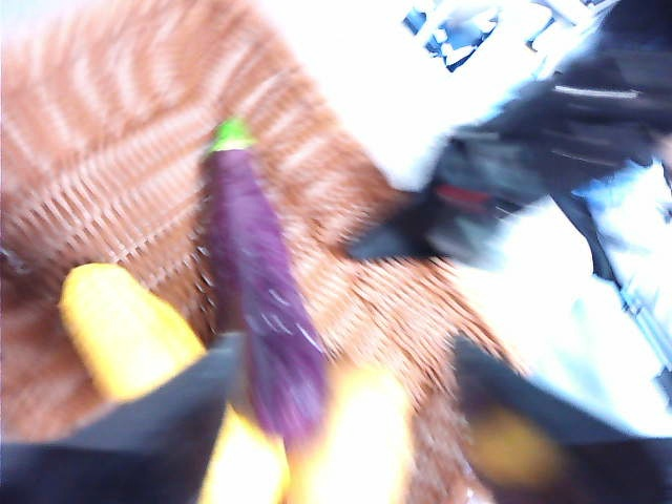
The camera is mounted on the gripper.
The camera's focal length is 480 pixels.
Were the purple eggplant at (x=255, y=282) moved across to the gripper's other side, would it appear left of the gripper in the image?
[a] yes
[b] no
b
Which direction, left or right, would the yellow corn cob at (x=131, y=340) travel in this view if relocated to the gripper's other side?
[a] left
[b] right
b
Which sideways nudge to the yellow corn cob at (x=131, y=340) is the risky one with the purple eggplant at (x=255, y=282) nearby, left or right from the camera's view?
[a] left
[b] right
b
